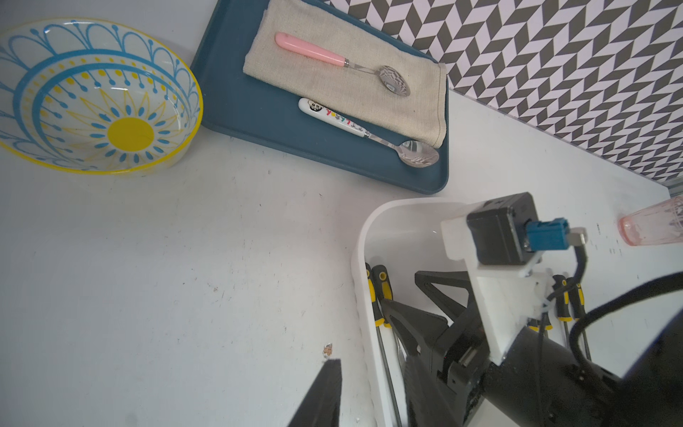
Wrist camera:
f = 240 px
Input: Relative to my gripper, is the blue-and-yellow patterned round bowl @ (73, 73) on the left or the right? Tell me briefly.
Output: The blue-and-yellow patterned round bowl? left.
Input: How far ahead of the fingertips is the blue-and-yellow patterned round bowl, measured along the gripper's pointing direction? Report lengths in cm. Round it. Tell me briefly.
Output: Approx. 18 cm.
